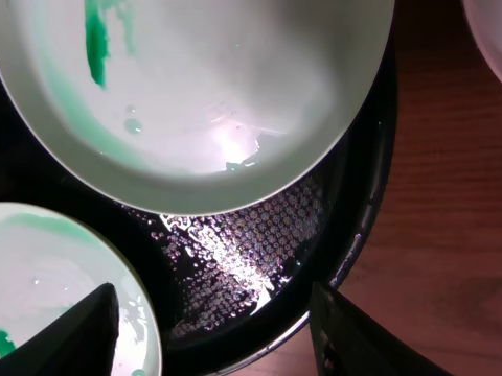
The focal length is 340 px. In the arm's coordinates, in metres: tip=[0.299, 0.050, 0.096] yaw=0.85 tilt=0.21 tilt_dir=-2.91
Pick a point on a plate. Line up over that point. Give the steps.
Plate: pixel (188, 99)
Spot straight below the gripper: (236, 208)
Offset right in the image ≈ -0.029 m
Offset up in the image ≈ 0.051 m
Image right, in the arm's axes = (cos(yaw), sin(yaw)) = (cos(0.85), sin(0.85)) = (0.660, 0.751)
Image up, in the arm's axes = (-sin(yaw), cos(yaw)) = (-0.751, 0.660)
Move = offset right · image right + offset up · image up = -0.029 · (0.660, 0.751) + 0.051 · (-0.751, 0.660) = (-0.057, 0.012) m
Goal = tip + move = (0.299, 0.050) + (-0.057, 0.012) = (0.242, 0.062) m
Length of the move = √((-0.057)² + 0.012²) = 0.058 m
Lined up before moving (within 0.02 m)? 0.058 ≥ 0.02, so no
